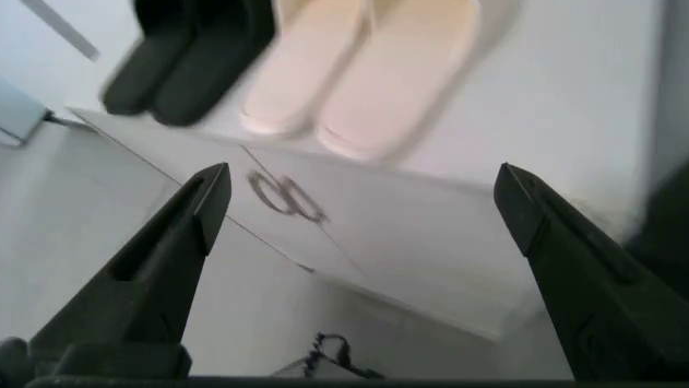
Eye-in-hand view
For my depth test, please say which of the spot at pixel x=582, y=106 and the spot at pixel x=203, y=65 is the farther object.
Options: the spot at pixel x=203, y=65 | the spot at pixel x=582, y=106
the spot at pixel x=203, y=65
Camera-to-spot at pixel x=319, y=338 range?
Options: 93.0cm | 323.1cm | 213.4cm | 140.9cm
93.0cm
So how far is the spot at pixel x=156, y=109 from the spot at pixel x=455, y=375?
Options: 79.7cm | 131.4cm
79.7cm
distance from camera to the spot at pixel x=455, y=375?
Options: 80.4cm | 159.3cm | 40.6cm
80.4cm
How far is the spot at pixel x=324, y=284 from where the picture was taken?
Options: 217.3cm | 99.2cm | 146.8cm | 67.0cm
99.2cm
